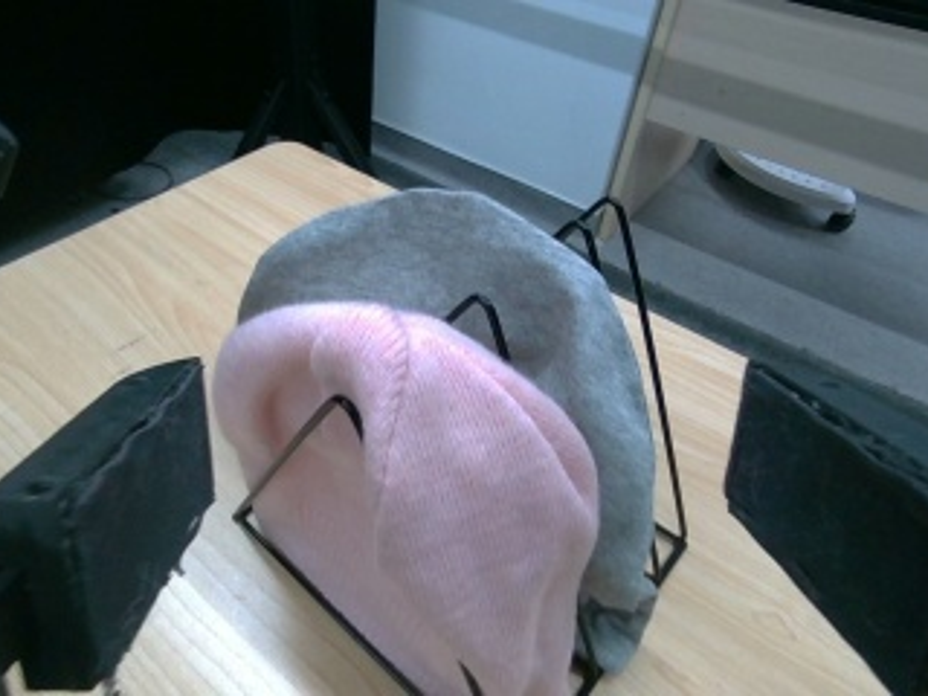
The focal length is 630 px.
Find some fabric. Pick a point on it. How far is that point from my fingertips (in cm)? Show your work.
Where the fingertips would meet: at (463, 384), depth ≈ 11.2 cm
Fabric: at (430, 517), depth ≈ 17.6 cm
Forward = object depth - fingertip depth = 17.6 - 11.2 = 6.4 cm
Right of the fingertips ≈ -0.4 cm
Down from the fingertips ≈ 4.1 cm
Total distance = √(forward² + right² + down²) = √(6.4² + (-0.4)² + 4.1²) = 7.6 cm
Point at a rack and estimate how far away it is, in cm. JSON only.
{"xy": [471, 303], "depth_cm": 23.3}
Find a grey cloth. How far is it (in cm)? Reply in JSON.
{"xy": [413, 250], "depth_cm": 24.4}
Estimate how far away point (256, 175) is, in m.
0.604
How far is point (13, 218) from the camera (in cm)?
143.6
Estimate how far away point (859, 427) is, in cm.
7.2
